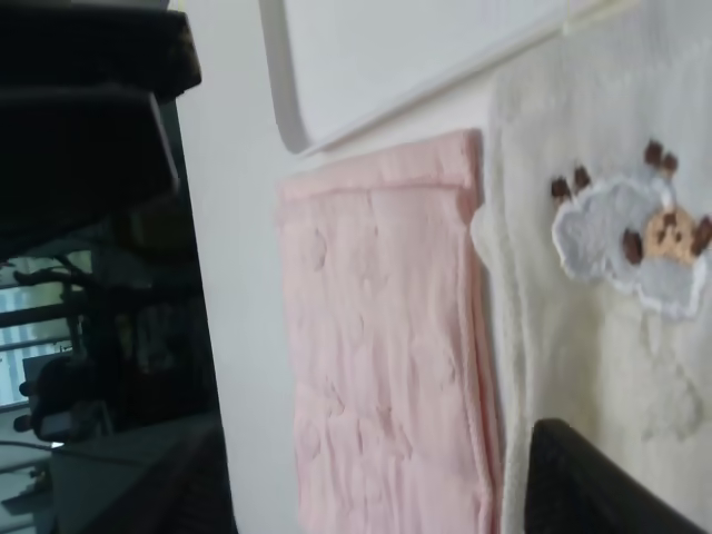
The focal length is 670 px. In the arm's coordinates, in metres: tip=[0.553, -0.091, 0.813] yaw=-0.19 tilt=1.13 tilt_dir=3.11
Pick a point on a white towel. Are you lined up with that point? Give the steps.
White towel: at (592, 361)
Going straight down, the gripper lands at: (616, 360)
Offset right in the picture ≈ -0.005 m
Offset up in the picture ≈ -0.004 m
Picture right, in the arm's axes = (cos(yaw), sin(yaw)) = (cos(-0.19), sin(-0.19)) = (0.982, -0.189)
Picture up, in the arm's axes = (-sin(yaw), cos(yaw)) = (0.189, 0.982)
Move = offset right * picture right + offset up * picture up = -0.005 * (0.982, -0.189) + (-0.004) * (0.189, 0.982) = (-0.006, -0.003) m
New position = tip + move = (0.553, -0.091) + (-0.006, -0.003) = (0.547, -0.094) m
Length of the move = sqrt((-0.006)^2 + (-0.003)^2) = 0.007 m
Lined up (within 0.02 m)? 0.007 < 0.02, so yes
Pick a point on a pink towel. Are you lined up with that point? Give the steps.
Pink towel: at (396, 444)
Going straight down, the gripper lands at: (616, 360)
Offset right in the picture ≈ -0.127 m
Offset up in the picture ≈ -0.149 m
Picture right, in the arm's axes = (cos(yaw), sin(yaw)) = (cos(-0.19), sin(-0.19)) = (0.982, -0.189)
Picture up, in the arm's axes = (-sin(yaw), cos(yaw)) = (0.189, 0.982)
Move = offset right * picture right + offset up * picture up = -0.127 * (0.982, -0.189) + (-0.149) * (0.189, 0.982) = (-0.153, -0.122) m
New position = tip + move = (0.553, -0.091) + (-0.153, -0.122) = (0.400, -0.213) m
Length of the move = sqrt((-0.153)^2 + (-0.122)^2) = 0.196 m
Lined up (within 0.02 m)? 0.196 >= 0.02, so no
